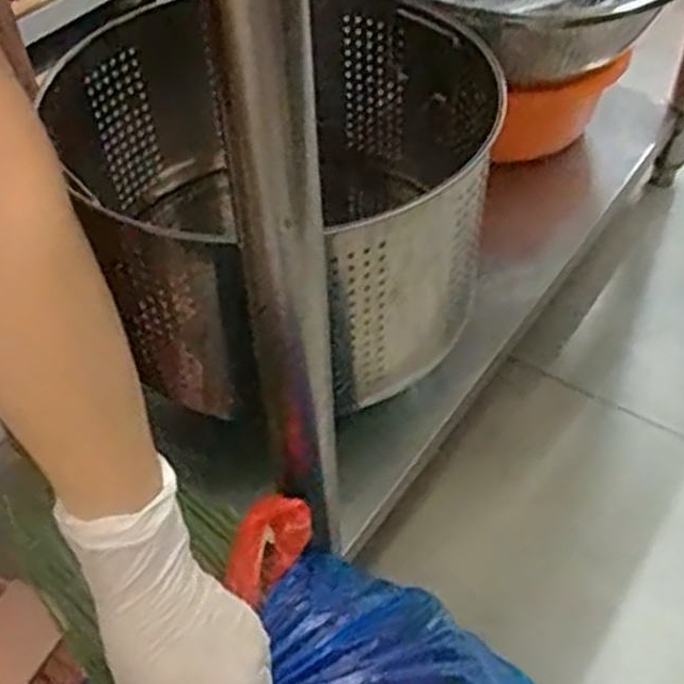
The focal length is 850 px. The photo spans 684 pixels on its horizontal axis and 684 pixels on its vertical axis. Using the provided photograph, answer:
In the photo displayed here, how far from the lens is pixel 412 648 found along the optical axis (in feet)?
1.893

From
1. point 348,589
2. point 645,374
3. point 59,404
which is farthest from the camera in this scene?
point 645,374

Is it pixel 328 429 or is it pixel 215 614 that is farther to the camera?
pixel 328 429

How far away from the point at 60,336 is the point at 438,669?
0.363 metres

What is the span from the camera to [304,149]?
0.407m

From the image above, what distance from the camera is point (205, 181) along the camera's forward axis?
874 mm

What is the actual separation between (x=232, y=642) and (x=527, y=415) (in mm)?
689

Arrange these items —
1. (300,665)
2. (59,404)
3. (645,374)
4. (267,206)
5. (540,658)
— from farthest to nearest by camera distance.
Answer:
(645,374) > (540,658) > (300,665) > (267,206) > (59,404)

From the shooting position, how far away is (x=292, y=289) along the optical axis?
471 mm

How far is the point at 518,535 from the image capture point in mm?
932

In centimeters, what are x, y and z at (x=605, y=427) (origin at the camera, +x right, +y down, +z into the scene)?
(31.9, 10.3, 103.5)

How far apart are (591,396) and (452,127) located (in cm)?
41.8

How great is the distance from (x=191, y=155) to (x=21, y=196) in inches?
22.48

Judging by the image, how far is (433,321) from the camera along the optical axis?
73.7 cm

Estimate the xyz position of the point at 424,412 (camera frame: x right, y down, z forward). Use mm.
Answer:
(89, 76, 925)

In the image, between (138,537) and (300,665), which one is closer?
(138,537)

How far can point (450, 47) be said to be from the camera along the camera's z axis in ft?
2.590

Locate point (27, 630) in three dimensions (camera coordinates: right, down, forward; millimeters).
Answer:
(-308, 282, 830)

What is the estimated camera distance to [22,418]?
369 millimetres

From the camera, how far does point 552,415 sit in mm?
1050

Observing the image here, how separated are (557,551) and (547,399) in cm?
21.5

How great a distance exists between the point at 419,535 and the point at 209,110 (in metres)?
0.496

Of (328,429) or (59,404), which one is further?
(328,429)
